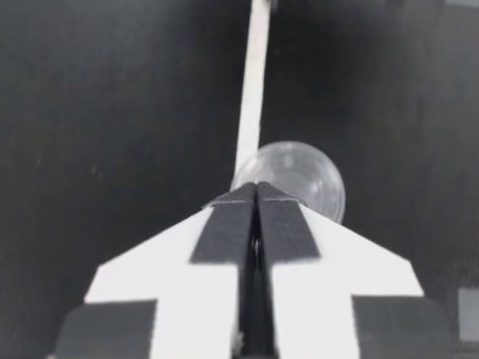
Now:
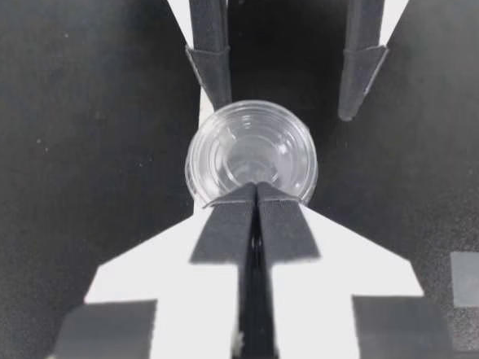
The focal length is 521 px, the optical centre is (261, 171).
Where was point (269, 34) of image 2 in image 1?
[301, 85]
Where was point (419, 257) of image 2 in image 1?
[431, 290]
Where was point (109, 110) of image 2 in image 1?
[158, 145]
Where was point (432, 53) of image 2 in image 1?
[446, 108]
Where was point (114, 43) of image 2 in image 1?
[164, 86]
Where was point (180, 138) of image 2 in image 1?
[219, 173]
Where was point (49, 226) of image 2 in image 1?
[100, 246]
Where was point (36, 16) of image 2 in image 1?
[96, 59]
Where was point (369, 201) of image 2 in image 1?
[386, 237]
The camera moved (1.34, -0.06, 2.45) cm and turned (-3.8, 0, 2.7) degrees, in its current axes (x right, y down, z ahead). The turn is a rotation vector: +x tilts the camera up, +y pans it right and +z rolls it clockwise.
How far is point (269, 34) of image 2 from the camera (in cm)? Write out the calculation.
Match in image 1: (301, 85)
Lens distortion: small
Without the rotation = (301, 85) rotated by (3.8, 0, -2.7) degrees = (297, 47)
Disparity in x = 297 - 269 = 28 px
Pixels from centre = 297 - 261 = 36 px
Depth = (focal length * move right - pixels from centre * move ahead) / disparity = (521 * 1.34 - 36 * 2.45) / 28 = (698.14 - 88.2) / 28 = 609.94 / 28 = 21.8 cm
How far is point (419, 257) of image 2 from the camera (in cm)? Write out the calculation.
Match in image 1: (431, 290)
Lens distortion: small
Without the rotation = (431, 290) rotated by (3.8, 0, -2.7) degrees = (433, 246)
Disparity in x = 433 - 419 = 14 px
Pixels from centre = 433 - 261 = 172 px
Depth = (focal length * move right - pixels from centre * move ahead) / disparity = (521 * 1.34 - 172 * 2.45) / 14 = (698.14 - 421.4) / 14 = 276.74 / 14 = 19.8 cm
